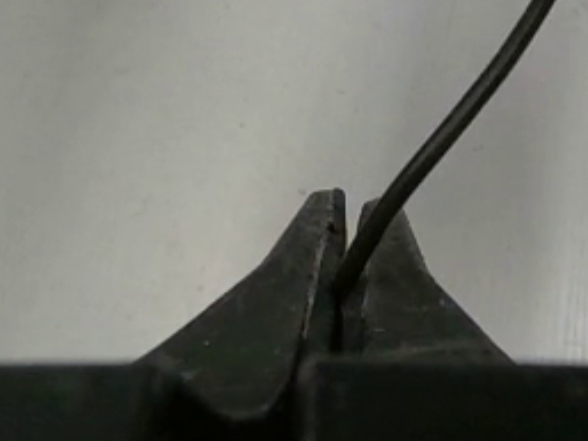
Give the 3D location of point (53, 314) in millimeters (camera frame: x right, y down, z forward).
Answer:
(-82, 31, 326)

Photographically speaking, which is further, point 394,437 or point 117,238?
point 117,238

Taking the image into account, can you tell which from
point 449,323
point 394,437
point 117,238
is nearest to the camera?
point 394,437

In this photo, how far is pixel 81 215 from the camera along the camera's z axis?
1.111 feet

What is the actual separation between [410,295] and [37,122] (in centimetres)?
28.0

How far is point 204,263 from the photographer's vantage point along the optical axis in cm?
33.0

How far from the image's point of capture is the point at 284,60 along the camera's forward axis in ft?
1.183

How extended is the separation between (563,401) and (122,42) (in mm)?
350

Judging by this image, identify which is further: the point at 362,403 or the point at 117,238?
the point at 117,238

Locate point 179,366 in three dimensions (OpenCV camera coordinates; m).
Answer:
(-0.010, 0.013, 0.082)

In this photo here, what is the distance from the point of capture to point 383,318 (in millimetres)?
93

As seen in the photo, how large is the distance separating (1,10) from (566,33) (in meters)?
0.234

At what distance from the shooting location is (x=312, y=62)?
36.0cm

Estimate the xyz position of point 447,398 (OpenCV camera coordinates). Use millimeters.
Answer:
(6, 7, 35)

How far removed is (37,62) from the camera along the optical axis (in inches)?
14.31

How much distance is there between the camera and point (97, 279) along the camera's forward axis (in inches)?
12.98

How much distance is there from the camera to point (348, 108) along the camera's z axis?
1.152 feet

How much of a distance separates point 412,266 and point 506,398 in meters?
0.077

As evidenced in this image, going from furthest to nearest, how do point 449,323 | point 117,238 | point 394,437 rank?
1. point 117,238
2. point 449,323
3. point 394,437

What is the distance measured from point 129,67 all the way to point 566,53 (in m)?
0.177

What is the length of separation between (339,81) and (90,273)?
0.119 m

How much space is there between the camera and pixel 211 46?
0.364 metres

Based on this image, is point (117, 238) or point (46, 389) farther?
point (117, 238)
